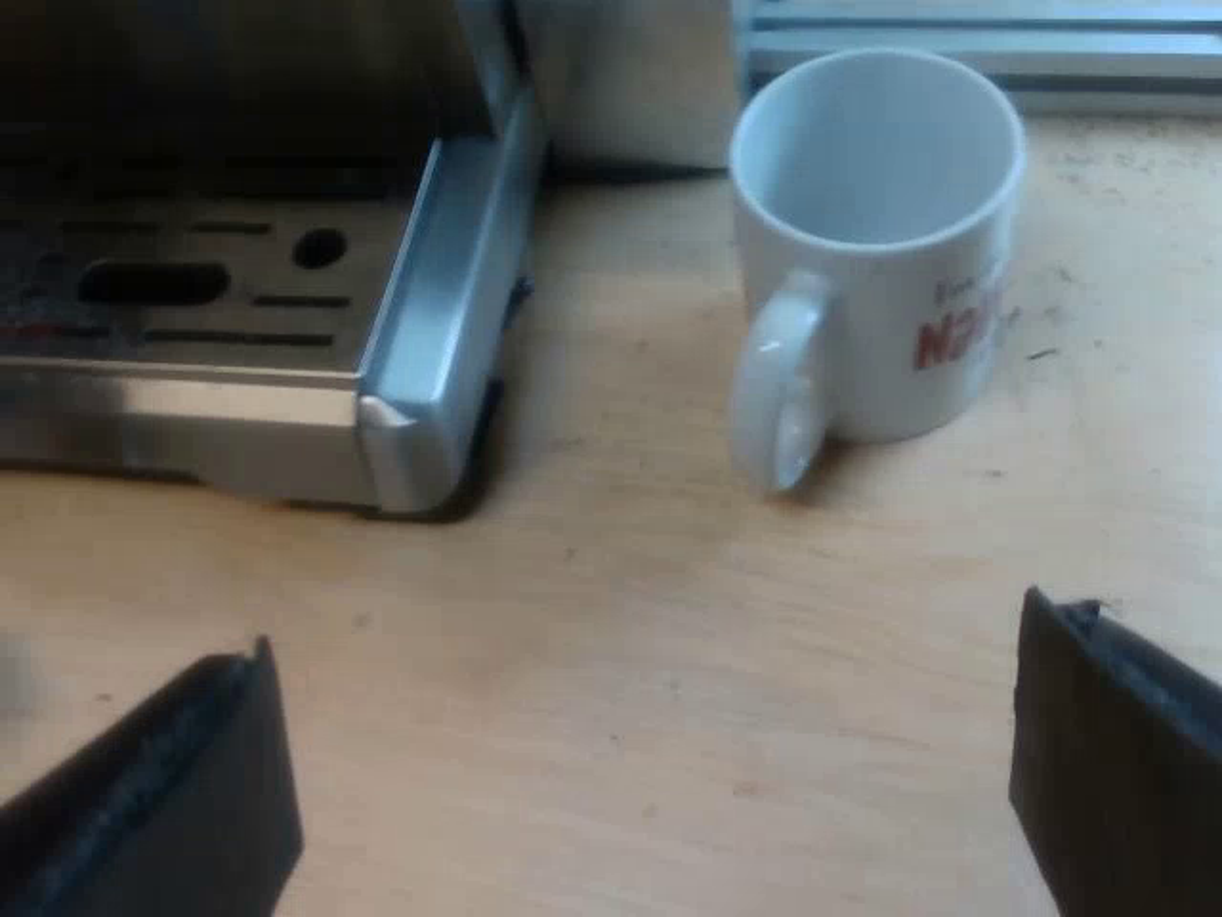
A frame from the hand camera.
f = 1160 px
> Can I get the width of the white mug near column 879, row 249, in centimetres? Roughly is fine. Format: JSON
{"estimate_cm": 7}
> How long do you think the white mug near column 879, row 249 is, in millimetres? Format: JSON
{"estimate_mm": 119}
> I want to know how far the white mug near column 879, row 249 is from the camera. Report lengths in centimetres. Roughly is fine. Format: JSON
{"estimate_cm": 31}
